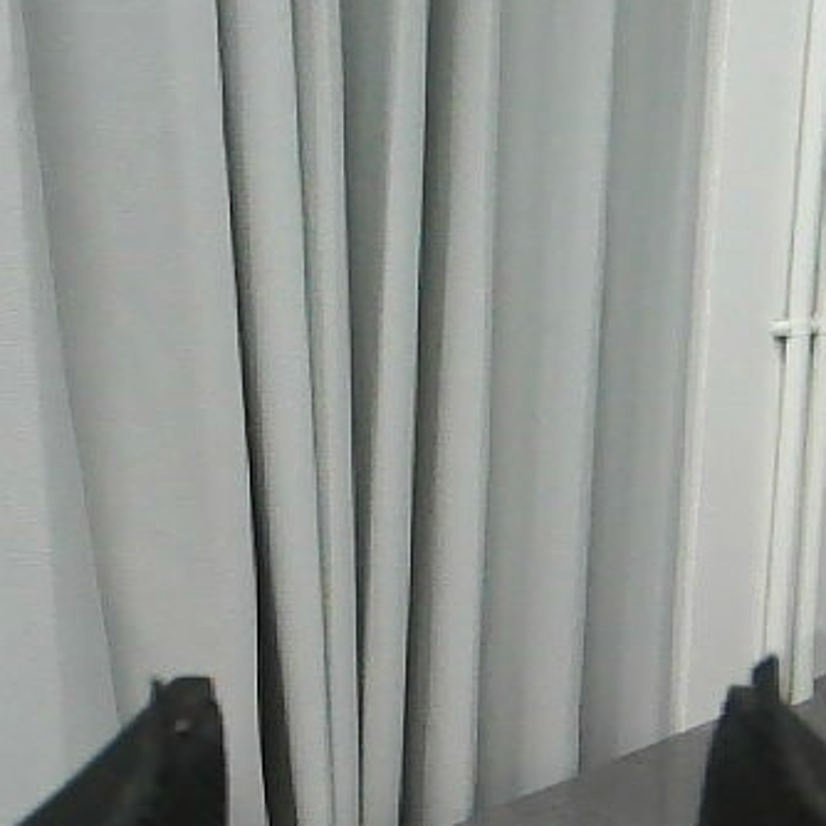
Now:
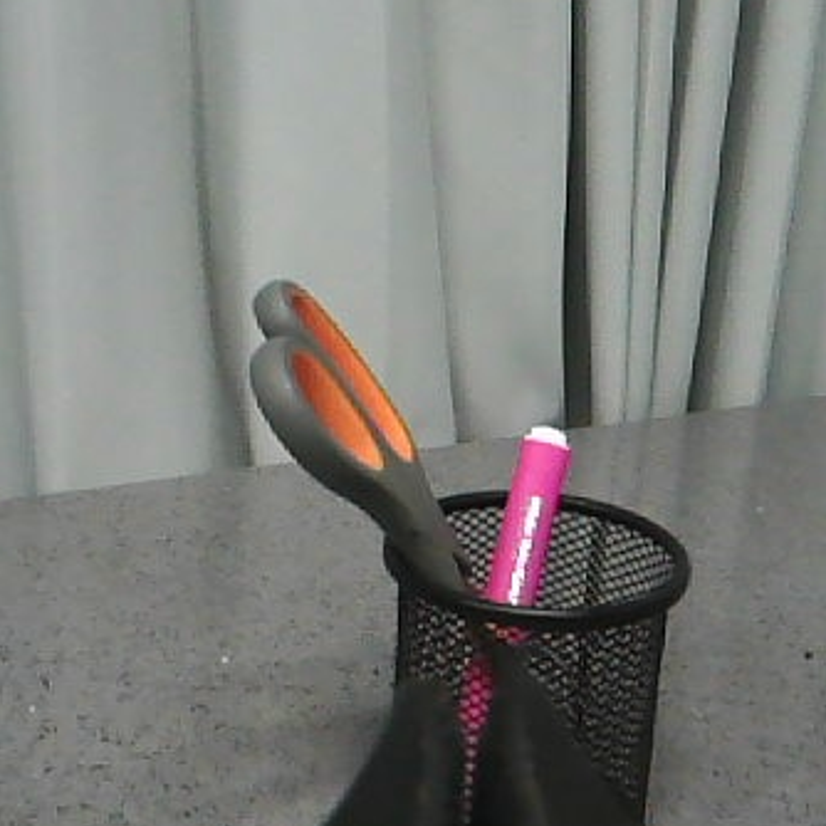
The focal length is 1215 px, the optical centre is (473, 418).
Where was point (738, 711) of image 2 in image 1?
out of view
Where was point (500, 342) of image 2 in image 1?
hidden
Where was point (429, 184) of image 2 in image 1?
[108, 693]
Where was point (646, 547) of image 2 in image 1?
out of view
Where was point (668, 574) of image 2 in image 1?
out of view
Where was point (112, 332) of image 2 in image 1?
out of view
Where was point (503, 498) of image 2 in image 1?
out of view
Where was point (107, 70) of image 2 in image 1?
out of view
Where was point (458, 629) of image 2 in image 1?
out of view
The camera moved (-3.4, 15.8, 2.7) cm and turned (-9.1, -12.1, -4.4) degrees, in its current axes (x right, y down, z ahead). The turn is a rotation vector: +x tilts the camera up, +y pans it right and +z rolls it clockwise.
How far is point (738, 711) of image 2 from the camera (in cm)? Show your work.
Match in image 1: out of view, so can't triangulate
Depth by eye ~ 45.8 cm
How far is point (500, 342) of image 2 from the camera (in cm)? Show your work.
Match in image 1: hidden, so can't triangulate
Depth by eye ~ 77.2 cm
